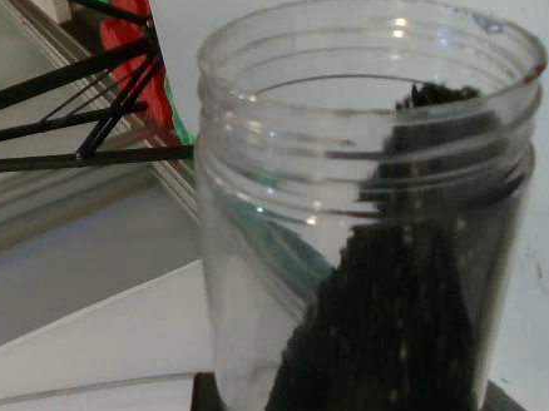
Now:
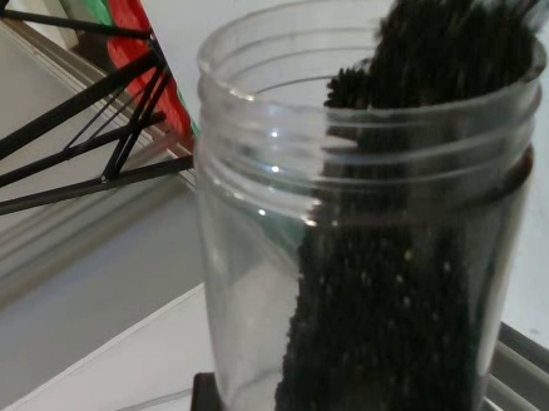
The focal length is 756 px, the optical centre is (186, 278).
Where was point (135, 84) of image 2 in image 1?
[122, 69]
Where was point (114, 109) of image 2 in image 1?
[96, 91]
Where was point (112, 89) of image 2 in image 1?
[96, 70]
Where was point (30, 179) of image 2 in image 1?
[4, 145]
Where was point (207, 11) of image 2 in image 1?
[212, 3]
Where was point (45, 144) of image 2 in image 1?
[22, 112]
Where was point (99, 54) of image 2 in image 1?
[89, 34]
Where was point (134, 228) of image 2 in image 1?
[99, 212]
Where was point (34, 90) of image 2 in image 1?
[16, 59]
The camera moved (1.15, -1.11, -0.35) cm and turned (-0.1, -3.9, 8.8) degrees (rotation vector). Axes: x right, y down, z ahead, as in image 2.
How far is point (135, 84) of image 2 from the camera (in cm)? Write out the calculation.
Same point in image 1: (122, 69)
Lens distortion: small
Corrected for the turn = (122, 69) rotated by (0.1, 3.9, -8.8) degrees = (142, 77)
Parallax in x = 142 - 135 = 7 px, too small to triangulate
Depth ≈ 130.1 cm
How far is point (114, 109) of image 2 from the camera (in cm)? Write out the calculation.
Same point in image 1: (96, 91)
Lens distortion: small
Corrected for the turn = (96, 91) rotated by (0.1, 3.9, -8.8) degrees = (120, 103)
Parallax in x = 120 - 114 = 6 px, too small to triangulate
Depth ≈ 146.4 cm
